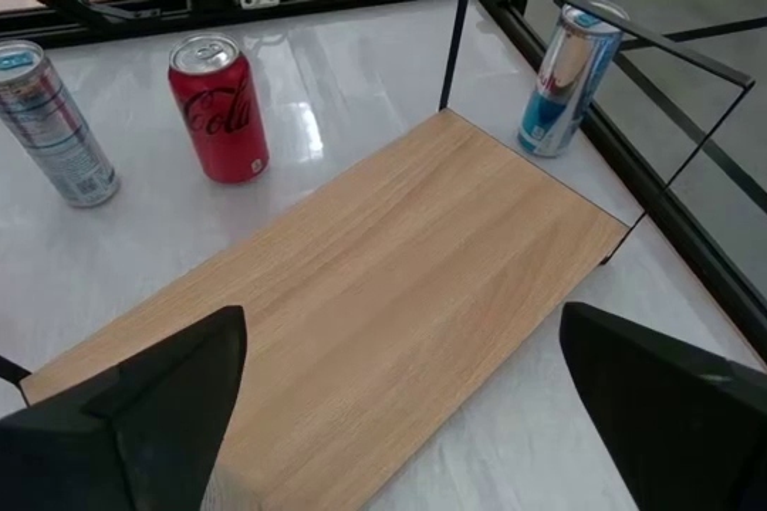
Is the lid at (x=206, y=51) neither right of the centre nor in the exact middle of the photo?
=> Yes
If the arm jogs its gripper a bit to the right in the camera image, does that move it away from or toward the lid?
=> Away from
